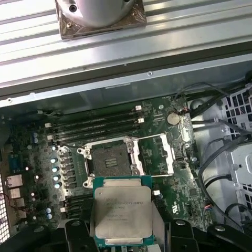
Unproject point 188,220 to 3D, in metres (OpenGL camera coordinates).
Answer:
(0.100, -0.151, -0.338)

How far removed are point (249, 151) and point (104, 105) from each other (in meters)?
0.212

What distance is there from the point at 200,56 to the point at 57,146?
24.6 cm

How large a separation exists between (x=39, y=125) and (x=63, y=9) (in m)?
0.207

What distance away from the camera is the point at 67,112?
339mm

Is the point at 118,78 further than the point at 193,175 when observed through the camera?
No

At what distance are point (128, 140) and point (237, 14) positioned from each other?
309 millimetres

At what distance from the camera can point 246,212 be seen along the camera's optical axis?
352mm

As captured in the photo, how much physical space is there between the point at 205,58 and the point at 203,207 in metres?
0.242

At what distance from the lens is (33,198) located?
31.7 centimetres

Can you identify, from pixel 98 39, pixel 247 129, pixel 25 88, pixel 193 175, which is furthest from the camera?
pixel 98 39

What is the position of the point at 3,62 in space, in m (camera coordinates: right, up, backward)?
(-0.229, 0.120, -0.373)

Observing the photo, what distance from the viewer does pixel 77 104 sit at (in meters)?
0.301

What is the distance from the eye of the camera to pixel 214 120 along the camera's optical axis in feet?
1.201

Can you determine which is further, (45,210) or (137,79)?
(45,210)

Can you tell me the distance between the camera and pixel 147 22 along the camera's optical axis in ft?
1.275

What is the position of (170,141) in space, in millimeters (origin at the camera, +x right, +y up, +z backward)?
(72, -25, -348)

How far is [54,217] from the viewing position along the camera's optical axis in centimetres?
32.6

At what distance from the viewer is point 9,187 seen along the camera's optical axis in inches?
11.79

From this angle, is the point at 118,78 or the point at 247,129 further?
the point at 247,129

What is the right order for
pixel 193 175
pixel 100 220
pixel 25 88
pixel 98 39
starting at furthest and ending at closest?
pixel 98 39 → pixel 193 175 → pixel 25 88 → pixel 100 220

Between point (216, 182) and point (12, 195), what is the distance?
1.077 ft

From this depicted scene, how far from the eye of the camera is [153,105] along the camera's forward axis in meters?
0.352
